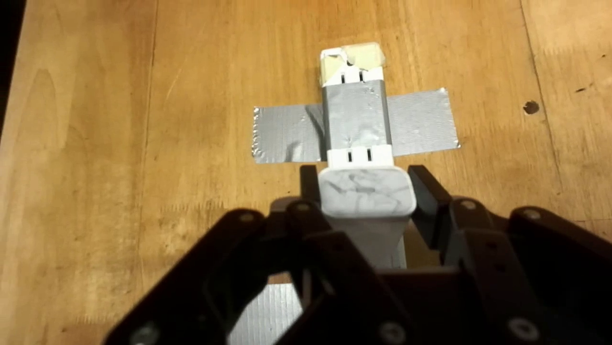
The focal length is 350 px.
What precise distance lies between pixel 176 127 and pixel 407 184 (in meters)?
0.221

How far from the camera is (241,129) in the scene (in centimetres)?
29.1

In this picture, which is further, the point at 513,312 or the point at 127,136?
the point at 127,136

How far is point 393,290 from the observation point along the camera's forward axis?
0.284 feet

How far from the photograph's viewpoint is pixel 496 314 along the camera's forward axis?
0.225 feet

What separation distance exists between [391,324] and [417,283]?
2.5cm

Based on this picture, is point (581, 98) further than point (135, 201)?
No

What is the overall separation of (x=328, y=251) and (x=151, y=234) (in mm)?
236

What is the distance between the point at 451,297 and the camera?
0.085 metres

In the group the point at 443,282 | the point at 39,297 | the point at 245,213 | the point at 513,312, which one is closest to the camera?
the point at 513,312

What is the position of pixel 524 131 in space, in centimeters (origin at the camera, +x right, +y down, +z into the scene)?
(15.5, -3.0, 25.0)

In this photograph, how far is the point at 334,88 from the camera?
0.253 metres

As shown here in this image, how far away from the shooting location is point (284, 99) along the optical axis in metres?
0.291

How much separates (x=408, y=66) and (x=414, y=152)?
0.071 meters

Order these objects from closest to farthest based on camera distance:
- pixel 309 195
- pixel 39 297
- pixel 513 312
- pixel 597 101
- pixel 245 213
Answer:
pixel 513 312 < pixel 245 213 < pixel 309 195 < pixel 597 101 < pixel 39 297

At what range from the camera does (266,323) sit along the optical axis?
248 millimetres

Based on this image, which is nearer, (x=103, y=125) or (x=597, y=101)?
(x=597, y=101)

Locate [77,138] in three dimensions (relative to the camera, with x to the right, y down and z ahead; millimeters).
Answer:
(-209, -32, 319)

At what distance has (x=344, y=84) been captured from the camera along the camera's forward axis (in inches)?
9.92

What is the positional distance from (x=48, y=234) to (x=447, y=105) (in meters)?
0.345

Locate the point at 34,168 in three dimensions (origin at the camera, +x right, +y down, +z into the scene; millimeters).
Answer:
(-248, -5, 320)

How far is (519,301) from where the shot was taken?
0.072 meters

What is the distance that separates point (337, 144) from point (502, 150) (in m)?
0.118
